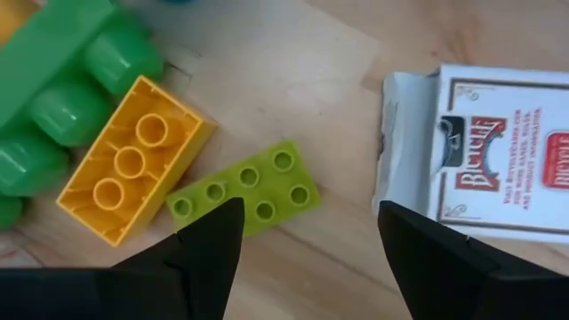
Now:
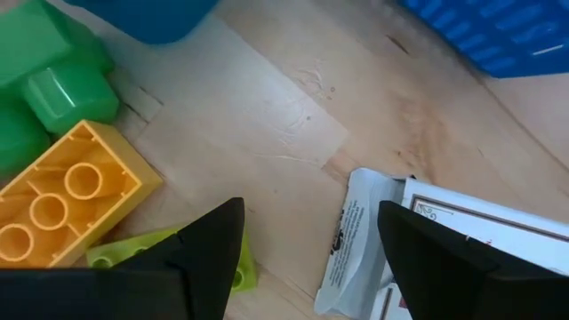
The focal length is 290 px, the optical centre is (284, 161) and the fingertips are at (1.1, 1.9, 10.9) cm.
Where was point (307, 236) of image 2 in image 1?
[355, 148]
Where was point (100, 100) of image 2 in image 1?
[148, 57]
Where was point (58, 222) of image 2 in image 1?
[139, 170]
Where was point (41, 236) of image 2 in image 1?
[128, 184]
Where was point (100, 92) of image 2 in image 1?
[146, 51]
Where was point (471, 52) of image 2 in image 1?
out of view
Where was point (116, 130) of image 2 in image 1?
[166, 86]
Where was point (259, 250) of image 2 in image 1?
[316, 171]
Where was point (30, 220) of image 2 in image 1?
[117, 173]
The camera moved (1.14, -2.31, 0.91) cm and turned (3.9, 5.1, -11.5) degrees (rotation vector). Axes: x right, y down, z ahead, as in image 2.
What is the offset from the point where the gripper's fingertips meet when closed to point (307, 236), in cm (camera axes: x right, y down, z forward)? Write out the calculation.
Match in image 1: (355, 148)
Lens distortion: small
Without the rotation = (355, 148) rotated by (-3.9, -5.1, 11.5) degrees = (328, 179)
Shift in y = 179 − 236 = -57 px
Pixels from centre = 179 − 161 = 18 px
Depth = (focal length × move down − pixels from centre × move ahead) ÷ shift = (290 × (-2.31) − 18 × 0.91) ÷ (-57) = (-669.9 − 16.38) ÷ (-57) = -686.28 ÷ (-57) = 12.0 cm
Right of the camera = (x − centre x) × depth ÷ focal length = (307 − 284) × 12.0 ÷ 290 = 1.0 cm
Down from the camera = (y − centre y) × depth ÷ focal length = (236 − 161) × 12.0 ÷ 290 = 3.1 cm
From the fingertips = (right, down, depth) − fingertips = (1.0, 3.1, 12.0) − (1.1, 1.9, 10.9) = (-0.1, 1.2, 1.1) cm
Would closing now pinch that exact spot? maybe
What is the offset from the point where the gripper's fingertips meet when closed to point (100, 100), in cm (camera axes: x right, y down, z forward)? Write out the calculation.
Match in image 1: (148, 57)
Lens distortion: small
Without the rotation = (148, 57) rotated by (-3.9, -5.1, 11.5) degrees = (142, 47)
Shift in y = 47 − 100 = -53 px
Pixels from centre = 47 − 161 = -114 px
Depth = (focal length × move down − pixels from centre × move ahead) ÷ shift = (290 × (-2.31) − (-114) × 0.91) ÷ (-53) = (-669.9 − (-103.74)) ÷ (-53) = -566.16 ÷ (-53) = 10.7 cm
Right of the camera = (x − centre x) × depth ÷ focal length = (100 − 284) × 10.7 ÷ 290 = -6.8 cm
Down from the camera = (y − centre y) × depth ÷ focal length = (100 − 161) × 10.7 ÷ 290 = -2.3 cm
From the fingertips = (right, down, depth) − fingertips = (-6.8, -2.3, 10.7) − (1.1, 1.9, 10.9) = (-7.9, -4.2, -0.2) cm
Would closing now pinch that exact spot? no
